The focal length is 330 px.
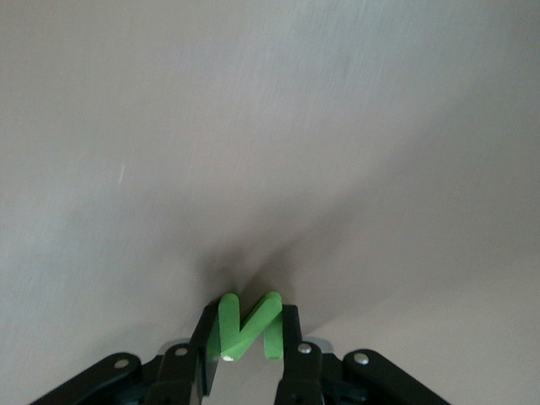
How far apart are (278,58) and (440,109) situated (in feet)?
0.25

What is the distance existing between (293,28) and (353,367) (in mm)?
133

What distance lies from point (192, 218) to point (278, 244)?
41 mm

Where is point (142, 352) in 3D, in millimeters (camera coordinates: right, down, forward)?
(-65, 74, 161)

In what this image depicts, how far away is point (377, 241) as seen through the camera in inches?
6.17

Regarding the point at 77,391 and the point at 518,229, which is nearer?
the point at 77,391

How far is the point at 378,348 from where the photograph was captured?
166mm

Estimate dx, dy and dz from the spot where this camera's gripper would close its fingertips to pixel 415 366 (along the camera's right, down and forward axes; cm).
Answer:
(8.6, 2.5, 0.6)

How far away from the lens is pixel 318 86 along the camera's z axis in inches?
5.64

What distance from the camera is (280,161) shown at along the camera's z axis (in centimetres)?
14.8

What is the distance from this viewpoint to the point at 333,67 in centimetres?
14.2

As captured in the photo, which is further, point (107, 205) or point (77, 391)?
point (107, 205)

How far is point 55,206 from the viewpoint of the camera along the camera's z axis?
147 millimetres

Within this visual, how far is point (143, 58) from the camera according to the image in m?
0.14

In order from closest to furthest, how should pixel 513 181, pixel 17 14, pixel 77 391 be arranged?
pixel 77 391 < pixel 17 14 < pixel 513 181

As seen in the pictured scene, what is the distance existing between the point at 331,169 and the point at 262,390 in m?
0.12

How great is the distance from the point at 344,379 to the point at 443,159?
4.18 inches

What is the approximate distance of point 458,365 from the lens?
171mm

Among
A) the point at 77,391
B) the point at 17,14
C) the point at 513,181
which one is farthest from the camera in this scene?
the point at 513,181

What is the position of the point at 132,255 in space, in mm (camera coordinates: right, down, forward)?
(-65, 24, 152)

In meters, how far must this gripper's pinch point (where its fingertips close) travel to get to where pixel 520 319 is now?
0.14

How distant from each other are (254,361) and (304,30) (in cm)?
15.8

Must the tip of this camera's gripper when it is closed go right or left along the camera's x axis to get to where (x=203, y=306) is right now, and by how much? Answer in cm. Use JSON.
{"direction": "left", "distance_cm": 2.2}

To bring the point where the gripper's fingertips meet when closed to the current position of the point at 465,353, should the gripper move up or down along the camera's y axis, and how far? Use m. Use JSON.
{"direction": "down", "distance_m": 0.019}

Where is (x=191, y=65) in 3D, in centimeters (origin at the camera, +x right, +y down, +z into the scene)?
(-3.4, -5.9, 13.9)

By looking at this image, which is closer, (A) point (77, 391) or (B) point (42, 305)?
(A) point (77, 391)

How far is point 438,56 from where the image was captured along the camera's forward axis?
0.14 metres
